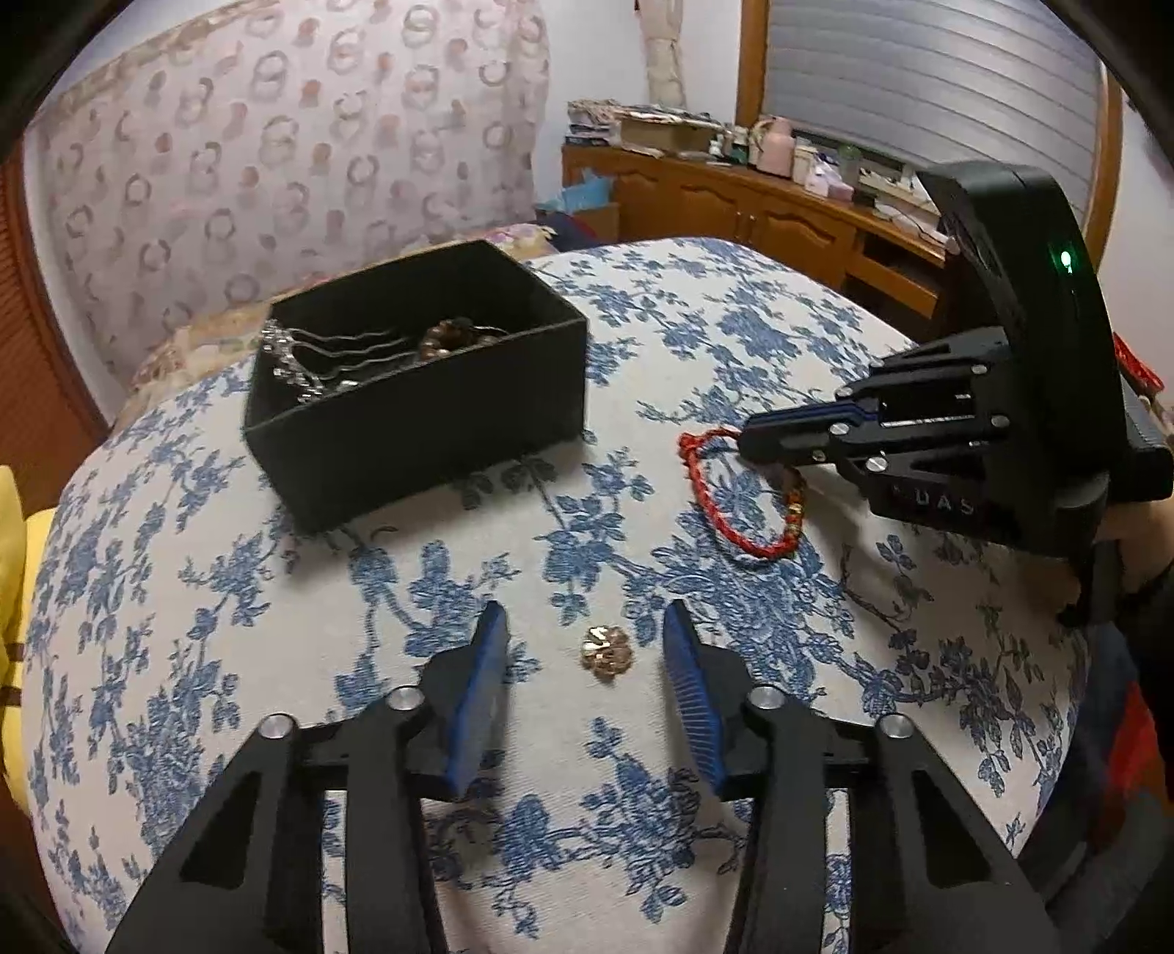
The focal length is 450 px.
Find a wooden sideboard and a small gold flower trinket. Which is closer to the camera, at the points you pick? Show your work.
Wooden sideboard: at (771, 213), depth ≈ 112.8 cm
Small gold flower trinket: at (606, 650), depth ≈ 12.9 cm
Compare the depths: 12.9 < 112.8
Answer: small gold flower trinket
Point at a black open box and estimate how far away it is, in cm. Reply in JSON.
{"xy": [419, 390], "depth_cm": 13.9}
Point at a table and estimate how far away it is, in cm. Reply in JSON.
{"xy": [734, 323], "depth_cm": 27.6}
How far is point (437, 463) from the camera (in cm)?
16.6
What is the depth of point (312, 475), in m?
0.138
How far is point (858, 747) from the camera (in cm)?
6.4
